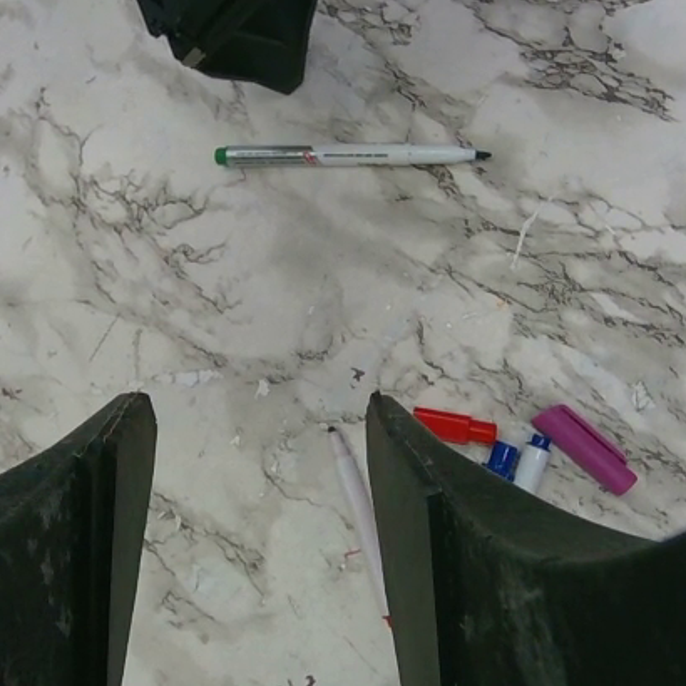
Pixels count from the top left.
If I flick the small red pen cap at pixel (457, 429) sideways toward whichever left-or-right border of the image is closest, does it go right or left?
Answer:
right
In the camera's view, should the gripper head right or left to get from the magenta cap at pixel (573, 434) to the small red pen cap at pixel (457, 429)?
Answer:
left
